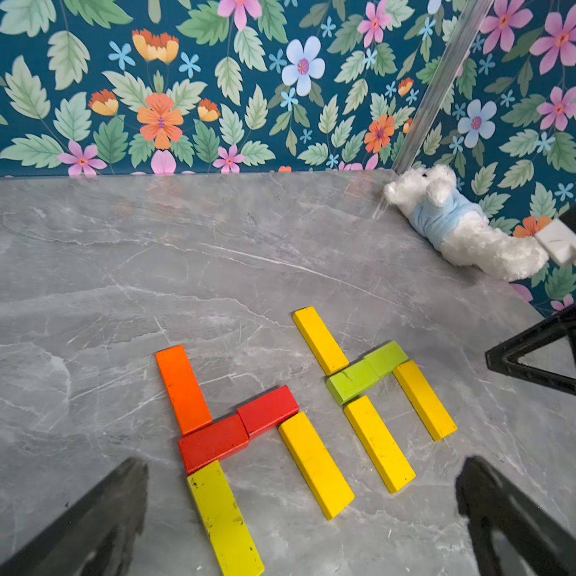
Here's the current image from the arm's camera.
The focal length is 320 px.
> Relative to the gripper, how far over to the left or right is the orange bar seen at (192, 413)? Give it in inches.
left 4.5 inches
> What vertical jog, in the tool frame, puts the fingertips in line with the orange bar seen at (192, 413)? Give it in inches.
down 6.0 inches
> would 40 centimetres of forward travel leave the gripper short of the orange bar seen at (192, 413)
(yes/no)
no
